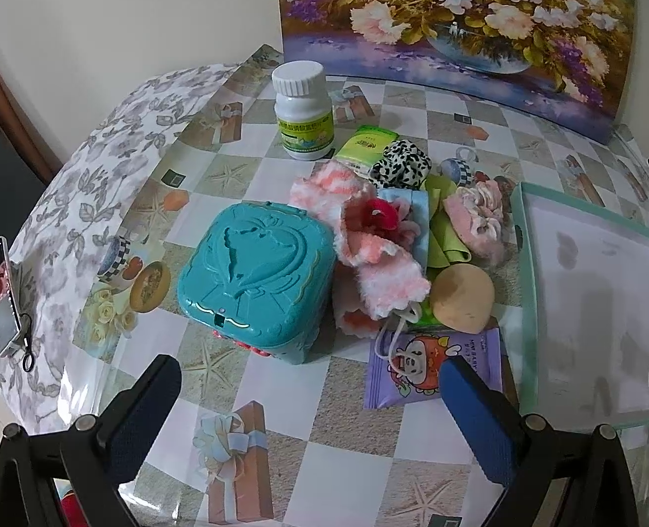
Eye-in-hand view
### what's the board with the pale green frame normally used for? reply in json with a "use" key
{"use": "writing and drawing with erasable markers"}

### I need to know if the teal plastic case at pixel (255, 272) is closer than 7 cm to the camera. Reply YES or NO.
NO.

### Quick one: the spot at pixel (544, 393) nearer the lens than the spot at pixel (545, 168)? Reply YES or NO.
YES.

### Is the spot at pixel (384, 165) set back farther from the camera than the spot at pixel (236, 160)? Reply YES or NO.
NO.

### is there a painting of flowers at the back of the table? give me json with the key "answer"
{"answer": "yes"}

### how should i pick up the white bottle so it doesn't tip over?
grip it gently around the middle

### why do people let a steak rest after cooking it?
resting lets the juices settle back into the meat so it stays moist when you cut it.

